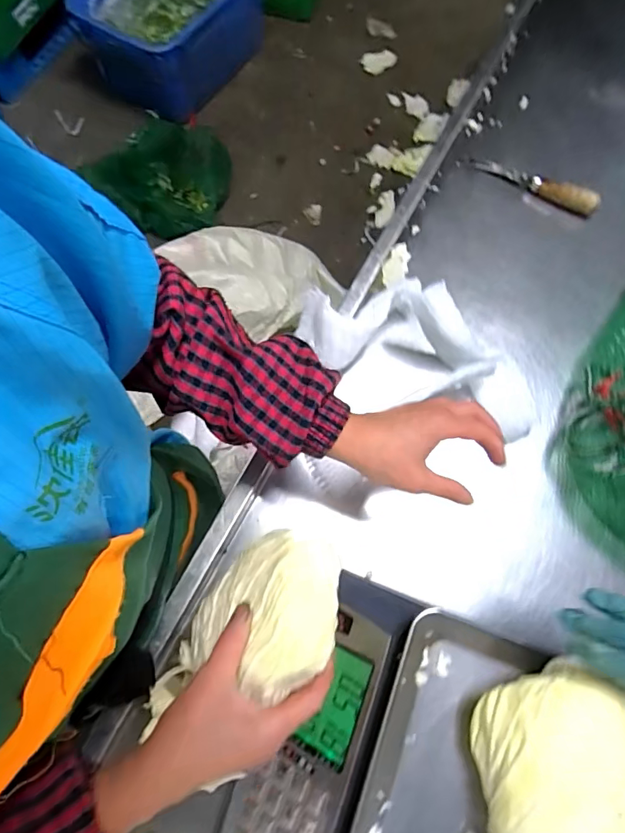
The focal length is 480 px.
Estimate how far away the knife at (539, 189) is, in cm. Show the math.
Edges: (472, 160), (598, 209)
Physical span across the line of sight ≈ 19.0 cm
Span in the image = √((598 - 472)² + (209 - 160)²) = 135 px
Depth = focal length · physical span / span in the image = 480 · 19.0 / 135 = 67.6 cm
